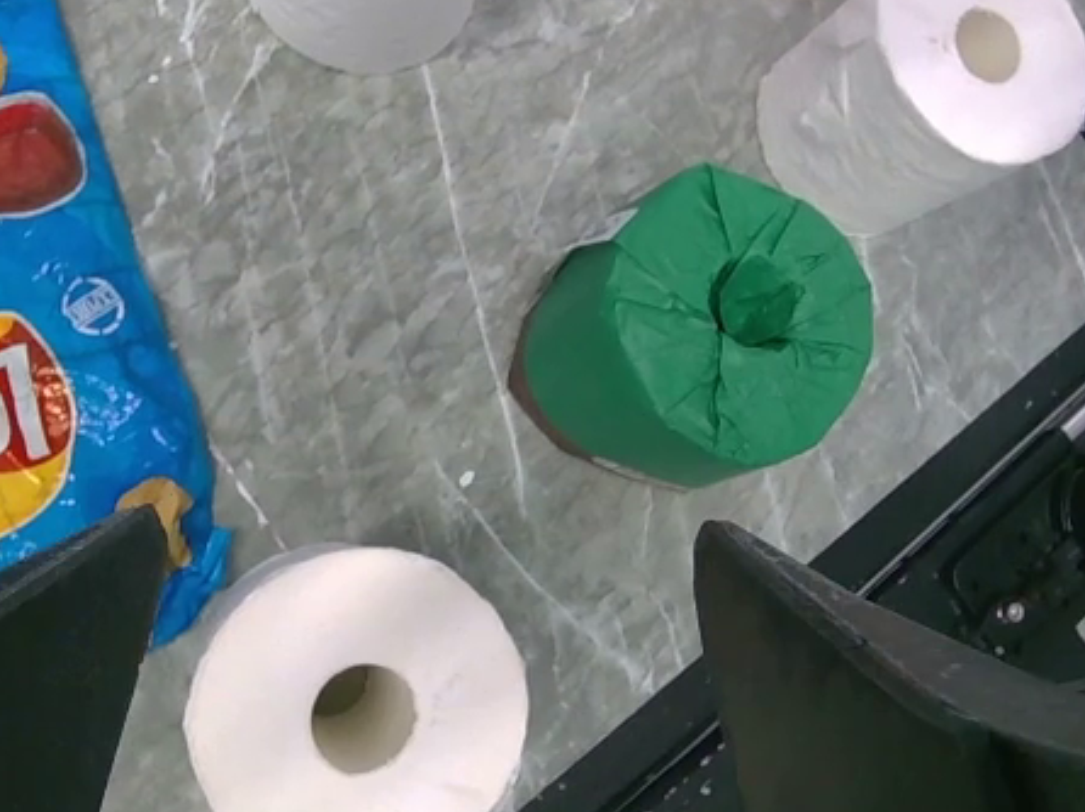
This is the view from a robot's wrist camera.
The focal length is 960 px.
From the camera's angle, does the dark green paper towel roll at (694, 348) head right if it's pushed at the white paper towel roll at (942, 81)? Yes.
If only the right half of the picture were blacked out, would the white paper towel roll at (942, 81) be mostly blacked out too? Yes.
